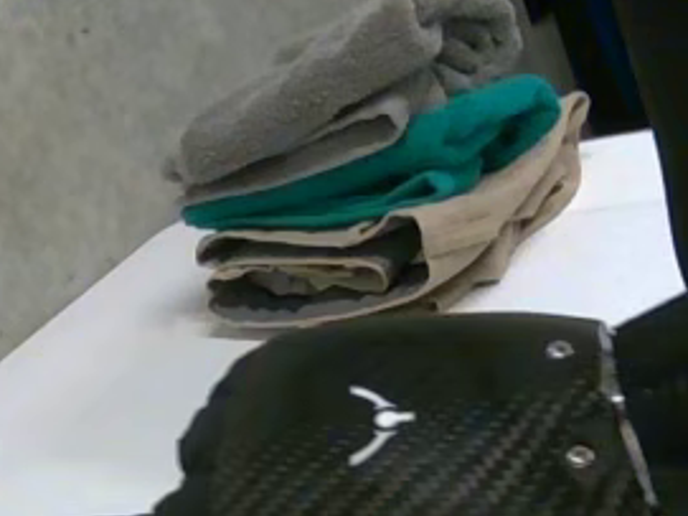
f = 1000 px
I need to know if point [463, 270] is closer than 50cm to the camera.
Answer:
no
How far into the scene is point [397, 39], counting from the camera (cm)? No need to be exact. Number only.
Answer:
56
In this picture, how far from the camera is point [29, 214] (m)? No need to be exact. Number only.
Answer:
0.86
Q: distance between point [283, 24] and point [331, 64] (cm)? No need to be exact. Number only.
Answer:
67
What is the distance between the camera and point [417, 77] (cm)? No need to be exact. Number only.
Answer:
59
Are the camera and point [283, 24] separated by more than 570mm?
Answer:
yes
